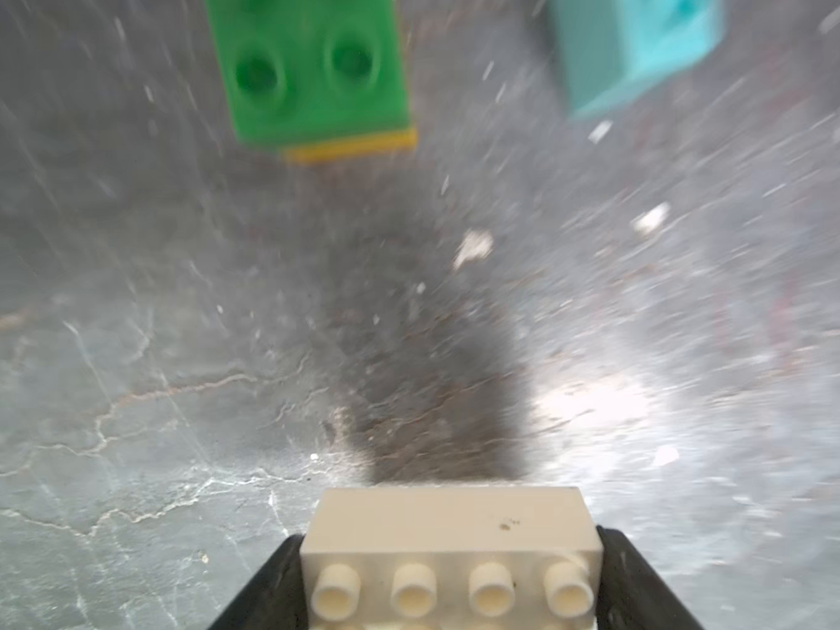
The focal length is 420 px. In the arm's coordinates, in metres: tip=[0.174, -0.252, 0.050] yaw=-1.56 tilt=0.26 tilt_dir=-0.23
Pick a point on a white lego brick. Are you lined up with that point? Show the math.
White lego brick: pixel (449, 532)
Spot straight below the gripper: (453, 562)
Error right in the image ≈ -0.002 m
Error up in the image ≈ 0.012 m
Image right, in the arm's axes = (cos(yaw), sin(yaw)) = (cos(-1.56), sin(-1.56)) = (0.011, -1.000)
Image up, in the arm's axes = (-sin(yaw), cos(yaw)) = (1.000, 0.011)
Move = error right · image right + error up · image up = -0.002 · (0.011, -1.000) + 0.012 · (1.000, 0.011) = (0.012, 0.002) m
New position = tip + move = (0.174, -0.252) + (0.012, 0.002) = (0.186, -0.250) m
Length of the move = √(0.012² + 0.002²) = 0.012 m
Lined up (within 0.02 m)? 0.012 < 0.02, so yes
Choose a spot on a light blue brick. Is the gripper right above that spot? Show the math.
Light blue brick: pixel (633, 36)
Spot straight below the gripper: (453, 562)
Error right in the image ≈ 0.032 m
Error up in the image ≈ 0.102 m
Image right, in the arm's axes = (cos(yaw), sin(yaw)) = (cos(-1.56), sin(-1.56)) = (0.011, -1.000)
Image up, in the arm's axes = (-sin(yaw), cos(yaw)) = (1.000, 0.011)
Move = error right · image right + error up · image up = 0.032 · (0.011, -1.000) + 0.102 · (1.000, 0.011) = (0.102, -0.031) m
New position = tip + move = (0.174, -0.252) + (0.102, -0.031) = (0.276, -0.283) m
Length of the move = √(0.102² + (-0.031)²) = 0.107 m
Lined up (within 0.02 m)? 0.107 ≥ 0.02, so no
